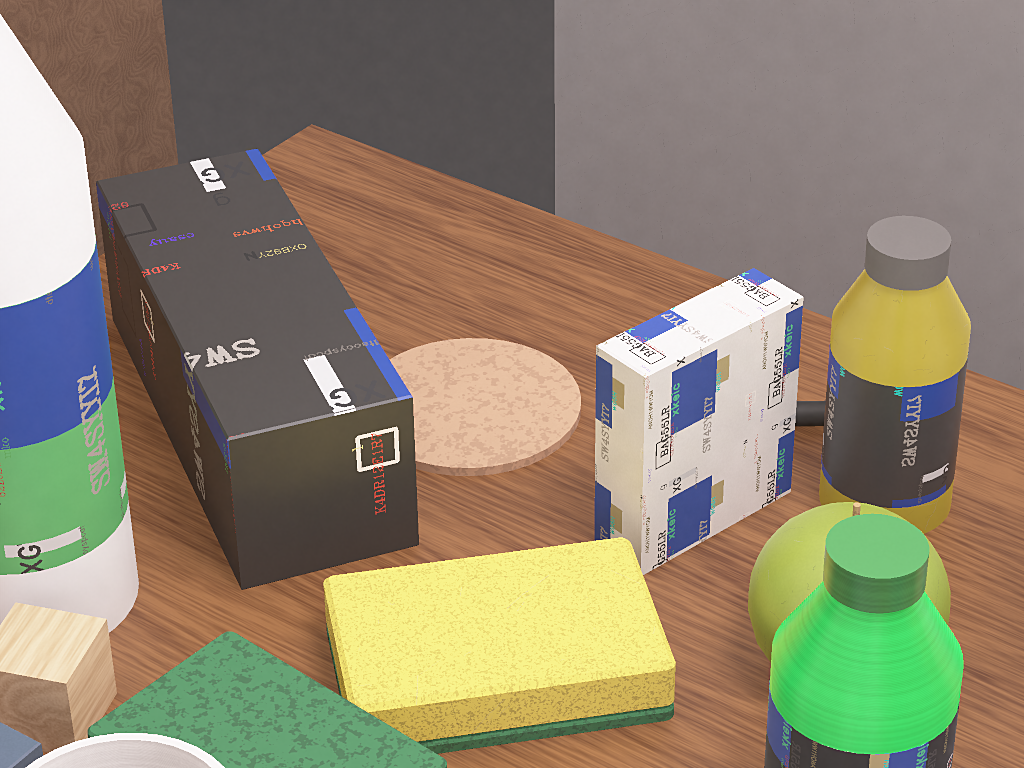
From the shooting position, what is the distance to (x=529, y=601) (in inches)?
34.93

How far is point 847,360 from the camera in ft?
3.02

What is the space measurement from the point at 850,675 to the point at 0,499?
304mm

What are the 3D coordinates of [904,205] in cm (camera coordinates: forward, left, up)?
(130.4, -20.2, 9.2)

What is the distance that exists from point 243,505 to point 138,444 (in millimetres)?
112

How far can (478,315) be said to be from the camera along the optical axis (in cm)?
108.3

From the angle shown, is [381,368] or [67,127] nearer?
[67,127]

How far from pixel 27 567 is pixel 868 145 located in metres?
0.58

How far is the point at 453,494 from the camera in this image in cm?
98.1

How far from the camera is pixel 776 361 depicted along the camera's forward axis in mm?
933

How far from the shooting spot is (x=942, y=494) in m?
0.95

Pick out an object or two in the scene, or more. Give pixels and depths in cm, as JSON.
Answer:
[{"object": "box", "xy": [259, 368], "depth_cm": 93.0}, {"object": "block", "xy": [54, 674], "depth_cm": 84.7}]

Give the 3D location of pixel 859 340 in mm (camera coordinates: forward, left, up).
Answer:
(914, -126, 16)

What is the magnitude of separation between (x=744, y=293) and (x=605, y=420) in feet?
0.23

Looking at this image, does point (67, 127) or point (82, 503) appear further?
point (82, 503)

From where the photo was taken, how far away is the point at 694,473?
0.93 metres

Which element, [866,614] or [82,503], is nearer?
[866,614]

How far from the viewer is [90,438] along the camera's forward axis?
0.87 metres
